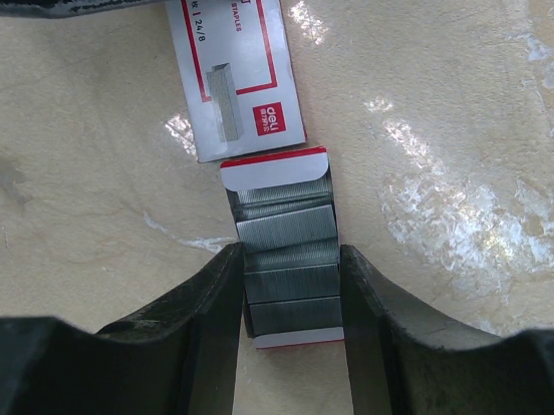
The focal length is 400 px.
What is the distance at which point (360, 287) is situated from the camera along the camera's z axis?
0.10 metres

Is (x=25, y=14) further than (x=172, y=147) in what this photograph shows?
No

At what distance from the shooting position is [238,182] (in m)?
0.14

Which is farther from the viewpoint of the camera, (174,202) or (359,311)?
(174,202)

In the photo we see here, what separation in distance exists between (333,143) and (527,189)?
7.3 cm

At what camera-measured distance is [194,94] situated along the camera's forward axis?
13.9 cm

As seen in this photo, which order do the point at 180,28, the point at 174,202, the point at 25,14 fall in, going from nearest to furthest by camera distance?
the point at 25,14 → the point at 180,28 → the point at 174,202

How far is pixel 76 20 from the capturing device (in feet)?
0.50

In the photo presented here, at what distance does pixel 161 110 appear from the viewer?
0.500 ft

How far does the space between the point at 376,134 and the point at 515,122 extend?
4.9 cm

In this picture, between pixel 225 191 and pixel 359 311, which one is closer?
pixel 359 311

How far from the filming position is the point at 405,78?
13.9 cm

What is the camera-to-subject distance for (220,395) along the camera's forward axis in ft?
0.31

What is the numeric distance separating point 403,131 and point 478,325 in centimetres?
8.0

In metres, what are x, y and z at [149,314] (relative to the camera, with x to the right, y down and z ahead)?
(-0.027, 0.022, 0.083)

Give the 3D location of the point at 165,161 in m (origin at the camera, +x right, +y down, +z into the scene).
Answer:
(-0.043, -0.018, 0.155)

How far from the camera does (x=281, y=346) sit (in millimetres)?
152

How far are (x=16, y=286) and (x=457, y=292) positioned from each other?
18.2cm

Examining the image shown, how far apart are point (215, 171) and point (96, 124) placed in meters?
0.05

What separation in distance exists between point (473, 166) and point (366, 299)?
0.264ft

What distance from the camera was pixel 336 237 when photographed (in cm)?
14.1

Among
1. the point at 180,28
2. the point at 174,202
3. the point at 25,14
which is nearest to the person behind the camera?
the point at 25,14

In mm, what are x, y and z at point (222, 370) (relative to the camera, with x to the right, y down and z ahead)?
(-14, 40, 98)
